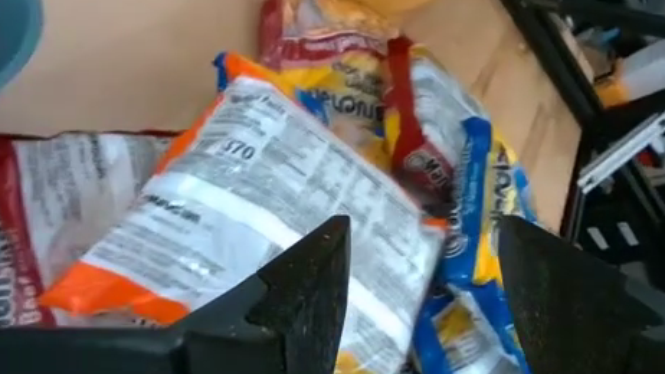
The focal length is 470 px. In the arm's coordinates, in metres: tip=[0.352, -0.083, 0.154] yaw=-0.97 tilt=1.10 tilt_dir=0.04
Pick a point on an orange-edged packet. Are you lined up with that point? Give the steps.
Orange-edged packet: pixel (262, 174)
Going straight down, the gripper lands at: (144, 315)
Error right in the image ≈ -0.002 m
Error up in the image ≈ 0.040 m
Image right, in the arm's axes = (cos(yaw), sin(yaw)) = (cos(-0.97), sin(-0.97)) = (0.565, -0.825)
Image up, in the arm's axes = (-sin(yaw), cos(yaw)) = (0.825, 0.565)
Move = error right × image right + error up × image up = -0.002 × (0.565, -0.825) + 0.040 × (0.825, 0.565) = (0.032, 0.024) m
Target = tip + move = (0.352, -0.083) + (0.032, 0.024) = (0.384, -0.059) m
Length of the move = √(0.032² + 0.024²) = 0.040 m
Lined up (within 0.02 m)? 0.040 ≥ 0.02, so no
